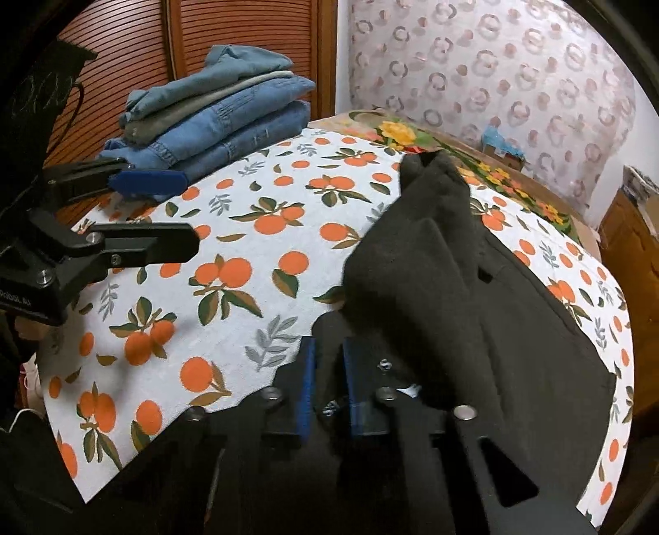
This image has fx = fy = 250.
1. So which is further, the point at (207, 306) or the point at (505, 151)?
The point at (505, 151)
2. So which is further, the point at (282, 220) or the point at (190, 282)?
The point at (282, 220)
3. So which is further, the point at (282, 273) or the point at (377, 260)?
The point at (282, 273)
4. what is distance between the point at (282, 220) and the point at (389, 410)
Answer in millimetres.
176 mm
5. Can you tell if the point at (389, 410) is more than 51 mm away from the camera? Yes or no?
Yes
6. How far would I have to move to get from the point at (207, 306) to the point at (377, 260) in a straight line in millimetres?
112 mm
